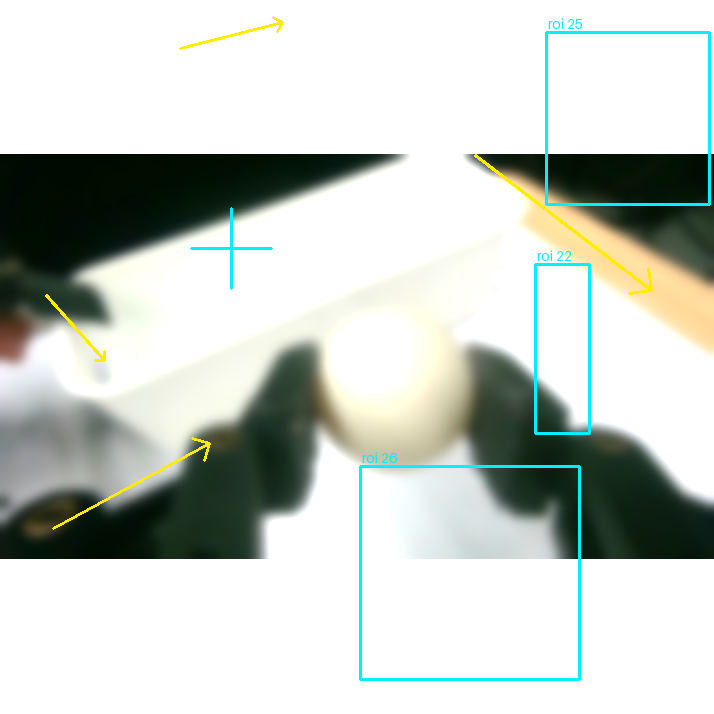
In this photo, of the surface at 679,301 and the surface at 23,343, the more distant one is the surface at 679,301.
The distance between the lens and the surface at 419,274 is 22.8 cm.
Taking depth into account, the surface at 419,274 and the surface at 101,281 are 19.4 cm apart.
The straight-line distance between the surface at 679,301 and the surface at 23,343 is 48.6 cm.
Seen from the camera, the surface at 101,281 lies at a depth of 23.0 cm.
